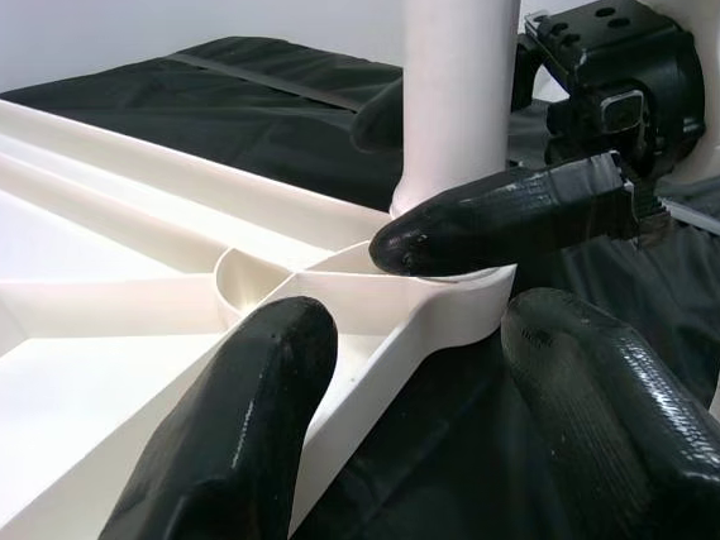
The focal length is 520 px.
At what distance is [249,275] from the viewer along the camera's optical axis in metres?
0.19

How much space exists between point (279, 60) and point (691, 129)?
1.464 feet

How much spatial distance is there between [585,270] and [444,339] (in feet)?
0.30

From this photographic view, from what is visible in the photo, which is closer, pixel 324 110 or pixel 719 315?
pixel 719 315

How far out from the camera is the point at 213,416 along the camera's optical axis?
62 millimetres

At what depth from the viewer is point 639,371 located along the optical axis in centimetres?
6.5

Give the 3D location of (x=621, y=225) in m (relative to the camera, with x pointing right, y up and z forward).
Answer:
(0.069, 0.012, 0.134)

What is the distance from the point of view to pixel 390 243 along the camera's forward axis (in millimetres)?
148

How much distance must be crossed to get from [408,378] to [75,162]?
26.7cm

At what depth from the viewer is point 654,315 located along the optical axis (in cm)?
21.7

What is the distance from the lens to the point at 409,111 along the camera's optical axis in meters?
0.17

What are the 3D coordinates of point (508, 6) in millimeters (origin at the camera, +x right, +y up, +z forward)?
(42, 75, 146)

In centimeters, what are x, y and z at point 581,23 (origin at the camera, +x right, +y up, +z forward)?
(6.9, 7.7, 15.9)

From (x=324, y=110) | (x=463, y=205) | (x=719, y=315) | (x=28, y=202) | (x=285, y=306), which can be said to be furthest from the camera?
(x=324, y=110)

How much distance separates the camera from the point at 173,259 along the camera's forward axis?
233 millimetres

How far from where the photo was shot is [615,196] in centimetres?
12.9

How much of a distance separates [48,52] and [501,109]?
45.2cm

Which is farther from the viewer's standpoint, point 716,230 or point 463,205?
point 716,230

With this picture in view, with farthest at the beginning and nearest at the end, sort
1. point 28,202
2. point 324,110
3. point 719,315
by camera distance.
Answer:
1. point 324,110
2. point 28,202
3. point 719,315

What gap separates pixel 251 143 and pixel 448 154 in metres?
0.22

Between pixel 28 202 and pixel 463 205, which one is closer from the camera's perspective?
pixel 463 205

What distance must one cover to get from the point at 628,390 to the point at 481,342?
144 millimetres

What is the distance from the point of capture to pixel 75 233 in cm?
26.5
